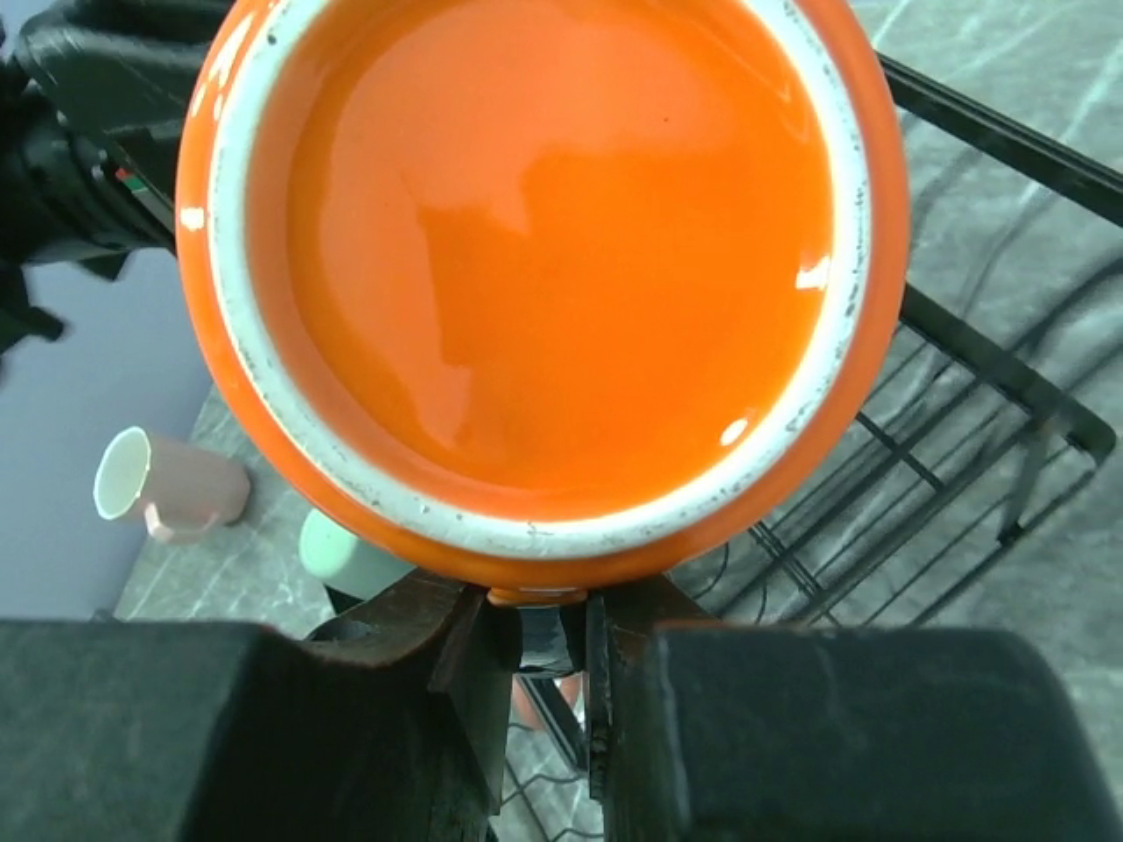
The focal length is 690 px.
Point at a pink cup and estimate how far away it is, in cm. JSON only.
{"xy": [167, 483], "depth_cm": 59.7}
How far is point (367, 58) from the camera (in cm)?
7.7
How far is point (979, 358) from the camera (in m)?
0.362
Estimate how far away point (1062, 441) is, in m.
0.359
